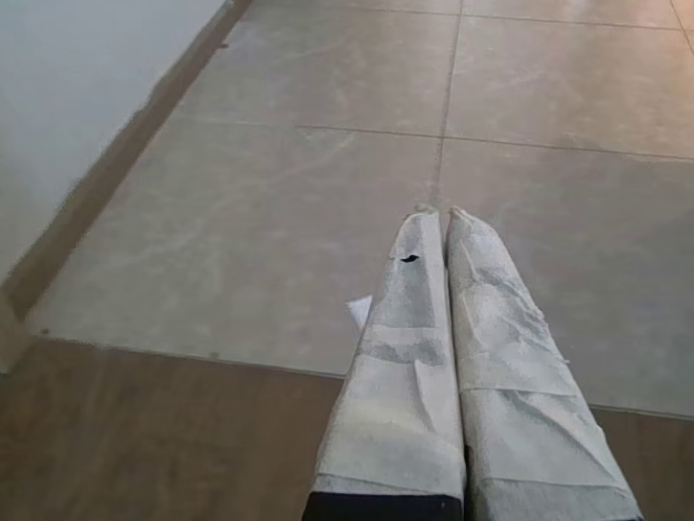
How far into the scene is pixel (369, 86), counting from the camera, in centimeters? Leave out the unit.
145.5
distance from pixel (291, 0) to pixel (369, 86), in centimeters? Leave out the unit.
54.4
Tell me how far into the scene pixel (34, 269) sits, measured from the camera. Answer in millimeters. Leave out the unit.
995
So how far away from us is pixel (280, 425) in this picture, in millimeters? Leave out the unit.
835
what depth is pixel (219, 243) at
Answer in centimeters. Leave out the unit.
108.7
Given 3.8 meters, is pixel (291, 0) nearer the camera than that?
yes
